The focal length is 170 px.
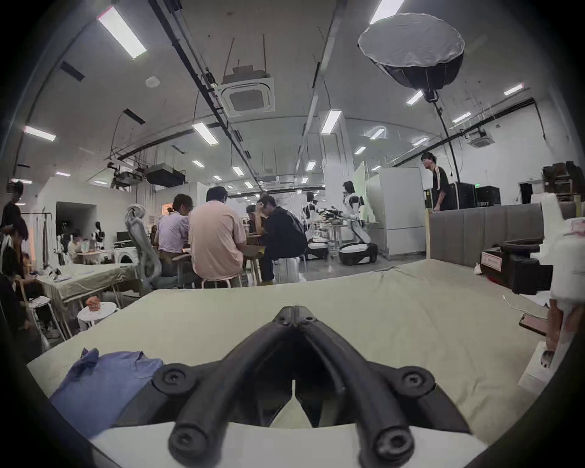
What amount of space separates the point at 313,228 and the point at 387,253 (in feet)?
5.825

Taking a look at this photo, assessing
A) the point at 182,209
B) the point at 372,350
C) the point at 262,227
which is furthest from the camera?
the point at 262,227

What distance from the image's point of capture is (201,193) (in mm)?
6242

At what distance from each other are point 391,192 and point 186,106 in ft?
18.901

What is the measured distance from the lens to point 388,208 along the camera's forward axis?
297.9cm

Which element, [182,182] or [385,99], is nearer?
[385,99]

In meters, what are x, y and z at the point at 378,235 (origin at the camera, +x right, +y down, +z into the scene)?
(1.802, 0.009, 3.372)

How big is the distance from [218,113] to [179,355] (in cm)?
446.3

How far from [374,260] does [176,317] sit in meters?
3.064

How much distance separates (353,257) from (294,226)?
1.480 m

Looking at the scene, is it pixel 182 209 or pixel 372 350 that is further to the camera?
pixel 182 209

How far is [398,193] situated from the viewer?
9.589 ft

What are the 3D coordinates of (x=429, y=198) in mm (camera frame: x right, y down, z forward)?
(3610, -956, 3606)

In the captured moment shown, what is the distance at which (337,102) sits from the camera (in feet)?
15.230

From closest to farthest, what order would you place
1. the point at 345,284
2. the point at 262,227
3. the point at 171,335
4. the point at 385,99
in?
the point at 171,335 < the point at 345,284 < the point at 262,227 < the point at 385,99

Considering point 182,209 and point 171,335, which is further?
point 182,209

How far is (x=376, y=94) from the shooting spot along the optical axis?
3.942 m

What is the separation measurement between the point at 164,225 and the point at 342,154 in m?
5.989

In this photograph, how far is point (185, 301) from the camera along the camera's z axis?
2.538 ft

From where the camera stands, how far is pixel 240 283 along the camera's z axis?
1561mm

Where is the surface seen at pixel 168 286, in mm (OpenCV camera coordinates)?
(-1174, 488, 1324)

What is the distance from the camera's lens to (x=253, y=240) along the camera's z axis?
189.7cm

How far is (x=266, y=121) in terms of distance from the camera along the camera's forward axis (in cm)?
566.1
